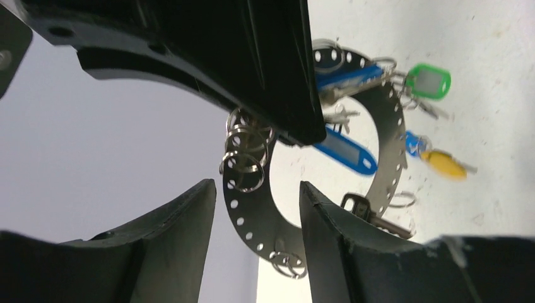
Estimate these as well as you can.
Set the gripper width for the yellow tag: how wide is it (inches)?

0.9 inches, roughly.

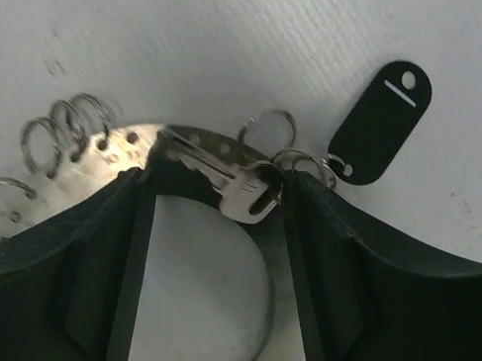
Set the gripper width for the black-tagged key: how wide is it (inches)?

0.8 inches, roughly.

